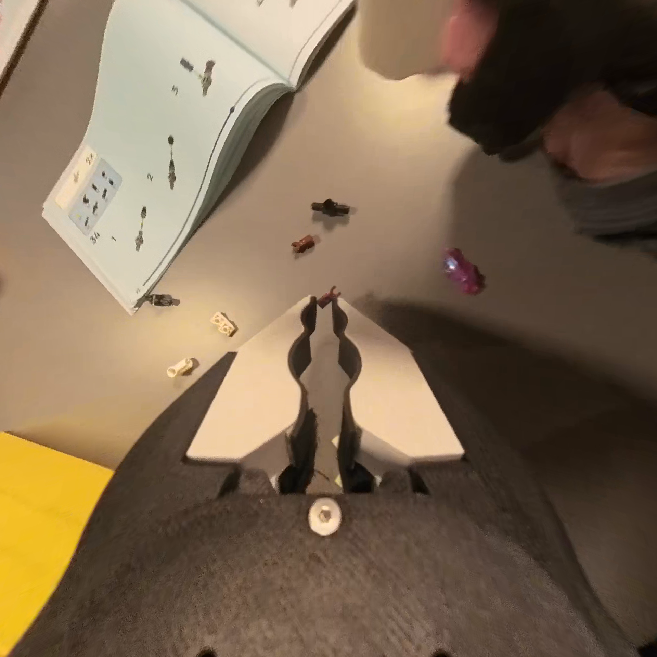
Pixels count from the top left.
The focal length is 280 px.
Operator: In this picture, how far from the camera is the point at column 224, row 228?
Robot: 19 cm.
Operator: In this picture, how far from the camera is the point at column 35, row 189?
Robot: 23 cm.
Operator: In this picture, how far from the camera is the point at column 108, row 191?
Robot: 21 cm.
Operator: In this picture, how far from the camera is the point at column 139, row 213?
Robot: 20 cm.
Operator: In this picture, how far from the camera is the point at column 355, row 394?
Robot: 8 cm.
